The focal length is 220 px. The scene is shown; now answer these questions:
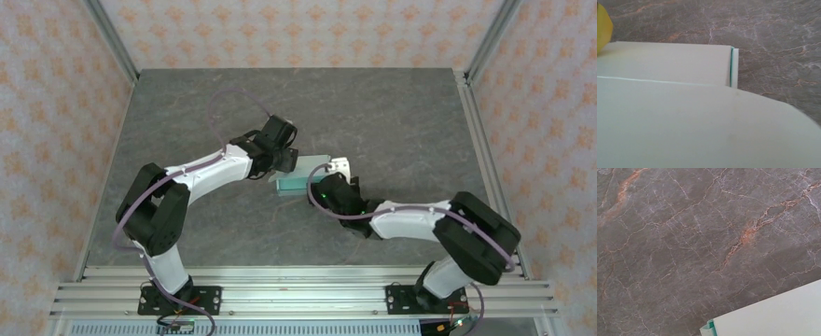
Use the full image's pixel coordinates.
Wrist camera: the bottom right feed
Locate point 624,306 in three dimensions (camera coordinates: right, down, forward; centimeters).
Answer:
(-6.6, 4.3, 17.6)

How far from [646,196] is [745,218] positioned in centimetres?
8.7

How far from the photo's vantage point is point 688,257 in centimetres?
18.0

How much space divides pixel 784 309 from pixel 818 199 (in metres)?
0.106

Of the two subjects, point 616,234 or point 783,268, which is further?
point 616,234

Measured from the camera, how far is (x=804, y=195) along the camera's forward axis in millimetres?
183

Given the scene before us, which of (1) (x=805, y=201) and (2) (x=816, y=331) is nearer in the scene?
(2) (x=816, y=331)

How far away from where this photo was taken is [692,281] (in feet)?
0.575

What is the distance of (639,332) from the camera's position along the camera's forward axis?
17.0cm

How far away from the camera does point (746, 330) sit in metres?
0.127

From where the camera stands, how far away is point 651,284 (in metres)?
0.178

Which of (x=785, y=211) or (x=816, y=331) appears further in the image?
(x=785, y=211)

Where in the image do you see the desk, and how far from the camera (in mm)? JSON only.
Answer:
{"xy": [665, 219], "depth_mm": 190}

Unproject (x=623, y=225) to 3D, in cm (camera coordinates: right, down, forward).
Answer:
(-7.1, -2.2, 19.2)

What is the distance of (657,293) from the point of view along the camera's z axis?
176 mm

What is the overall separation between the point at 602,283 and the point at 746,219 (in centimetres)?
12.8

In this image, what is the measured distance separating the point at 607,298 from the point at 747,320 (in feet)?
0.376

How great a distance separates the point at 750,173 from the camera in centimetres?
19.2
